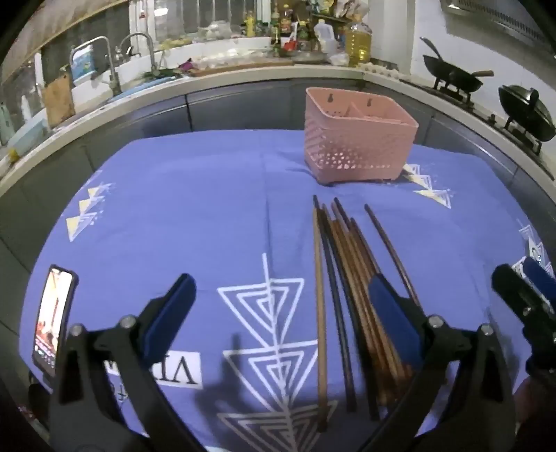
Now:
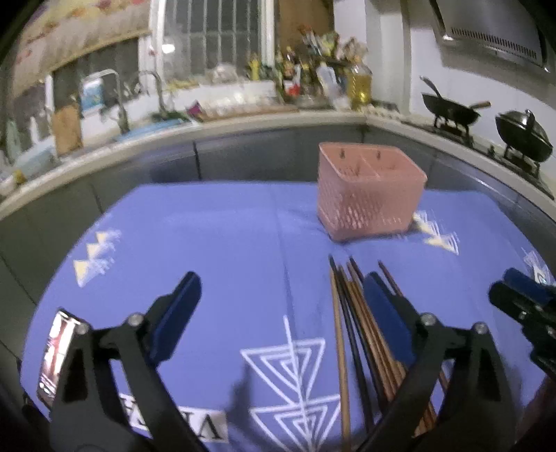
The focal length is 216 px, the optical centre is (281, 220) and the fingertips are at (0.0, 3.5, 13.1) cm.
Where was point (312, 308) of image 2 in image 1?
[293, 246]
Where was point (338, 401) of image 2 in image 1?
[316, 347]
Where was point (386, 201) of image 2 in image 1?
[375, 146]
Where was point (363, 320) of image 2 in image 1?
[345, 261]
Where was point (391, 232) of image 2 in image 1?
[380, 180]
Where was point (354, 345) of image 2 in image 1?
[334, 285]
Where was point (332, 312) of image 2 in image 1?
[313, 250]
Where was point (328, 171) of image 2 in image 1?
[315, 113]
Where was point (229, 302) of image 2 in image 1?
[209, 241]
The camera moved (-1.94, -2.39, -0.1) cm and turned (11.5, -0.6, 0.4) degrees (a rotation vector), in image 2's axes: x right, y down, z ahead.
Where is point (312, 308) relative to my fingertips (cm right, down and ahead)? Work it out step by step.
Same point in image 1: (293, 246)
Lens distortion: too large to triangulate
Depth by eye ≈ 22.1 cm
Right of the camera ≈ 3.5 cm
Down from the camera ≈ 9.7 cm
Offset = (right, down, depth) − fingertips = (3.5, 9.7, 22.1) − (0.0, 3.5, 13.1) = (3.5, 6.2, 9.0) cm
If I closed now, would that point be between the fingertips? no
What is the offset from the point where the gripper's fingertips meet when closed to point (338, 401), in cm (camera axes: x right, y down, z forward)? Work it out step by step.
Same point in image 1: (316, 347)
Lens distortion: too large to triangulate
Depth by eye ≈ 13.7 cm
Right of the camera ≈ 5.2 cm
Down from the camera ≈ 16.3 cm
Offset = (right, down, depth) − fingertips = (5.2, 16.3, 13.7) − (0.0, 3.5, 13.1) = (5.2, 12.8, 0.6) cm
If I closed now, would that point be between the fingertips? no
